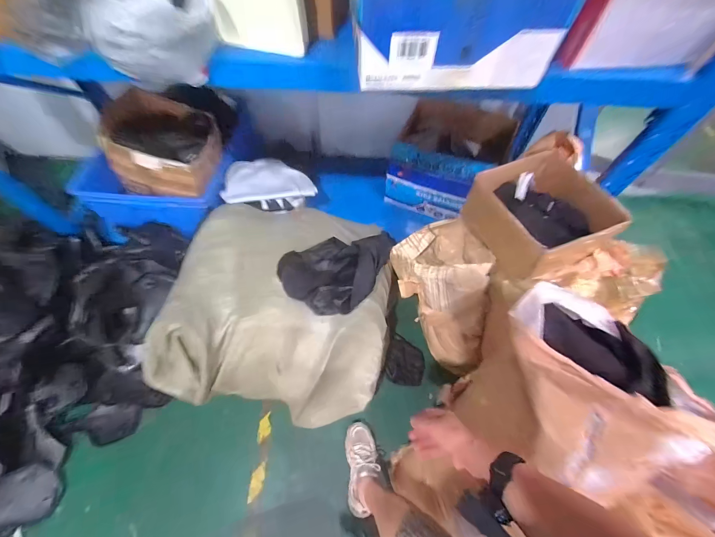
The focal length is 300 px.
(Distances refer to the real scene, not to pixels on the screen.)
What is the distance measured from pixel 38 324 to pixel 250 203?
82.2cm

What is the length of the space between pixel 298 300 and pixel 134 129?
32.94 inches

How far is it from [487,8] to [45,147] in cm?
213.2

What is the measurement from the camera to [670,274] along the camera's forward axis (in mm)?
1908

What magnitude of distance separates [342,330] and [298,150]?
982mm

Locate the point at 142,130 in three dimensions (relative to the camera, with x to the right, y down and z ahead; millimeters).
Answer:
(-737, -474, 1036)

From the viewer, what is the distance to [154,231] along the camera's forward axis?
1158mm

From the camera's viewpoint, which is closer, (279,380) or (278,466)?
(279,380)

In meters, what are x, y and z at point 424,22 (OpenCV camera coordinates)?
(0.106, -0.385, 0.474)

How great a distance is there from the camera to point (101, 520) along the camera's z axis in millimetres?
1031

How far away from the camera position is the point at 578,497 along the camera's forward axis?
1.089 ft

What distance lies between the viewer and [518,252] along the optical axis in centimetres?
79.1

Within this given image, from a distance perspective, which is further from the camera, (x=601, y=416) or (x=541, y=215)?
(x=541, y=215)

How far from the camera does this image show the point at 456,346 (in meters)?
1.088

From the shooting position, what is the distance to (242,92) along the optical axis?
1244mm

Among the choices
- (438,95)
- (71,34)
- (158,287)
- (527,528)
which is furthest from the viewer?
(438,95)

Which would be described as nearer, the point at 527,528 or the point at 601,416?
the point at 527,528

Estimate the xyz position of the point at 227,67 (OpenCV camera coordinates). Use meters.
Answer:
(-0.273, -0.420, 0.632)

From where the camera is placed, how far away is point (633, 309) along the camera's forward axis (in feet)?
2.662

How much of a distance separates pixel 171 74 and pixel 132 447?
3.947 ft

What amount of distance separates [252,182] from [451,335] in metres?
0.968

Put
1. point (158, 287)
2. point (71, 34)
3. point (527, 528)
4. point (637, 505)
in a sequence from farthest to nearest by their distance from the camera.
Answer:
point (158, 287)
point (637, 505)
point (71, 34)
point (527, 528)

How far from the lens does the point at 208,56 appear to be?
2.001 feet
